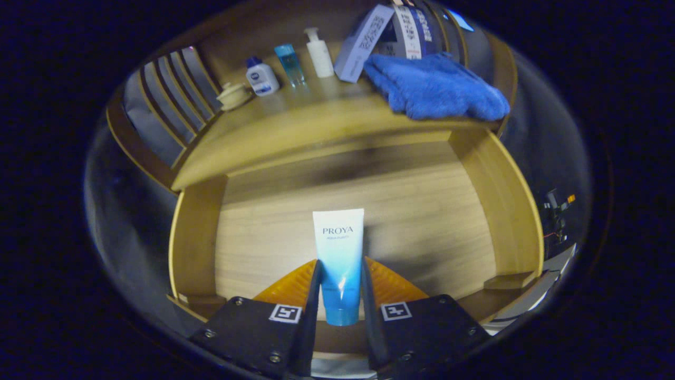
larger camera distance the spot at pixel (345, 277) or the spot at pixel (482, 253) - the spot at pixel (482, 253)
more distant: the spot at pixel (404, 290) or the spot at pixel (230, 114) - the spot at pixel (230, 114)
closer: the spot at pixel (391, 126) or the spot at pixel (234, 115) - the spot at pixel (391, 126)
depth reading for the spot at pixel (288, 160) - 33 cm
